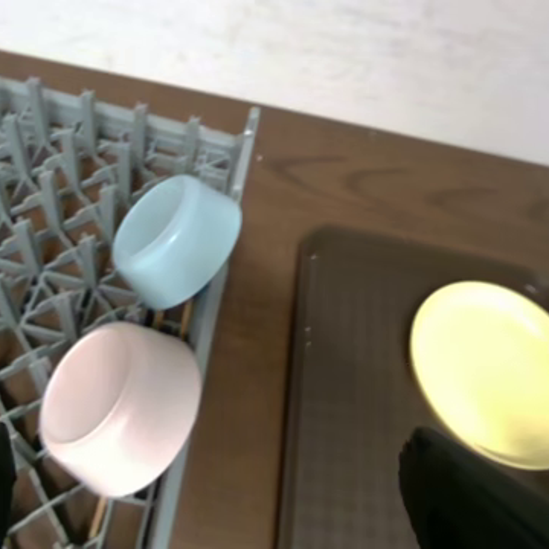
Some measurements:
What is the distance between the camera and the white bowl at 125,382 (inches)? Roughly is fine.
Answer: 12 in
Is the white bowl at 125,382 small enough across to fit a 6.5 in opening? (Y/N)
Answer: Y
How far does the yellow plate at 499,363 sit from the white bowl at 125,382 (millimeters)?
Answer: 387 mm
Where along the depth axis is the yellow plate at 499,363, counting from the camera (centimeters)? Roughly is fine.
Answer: 49 cm
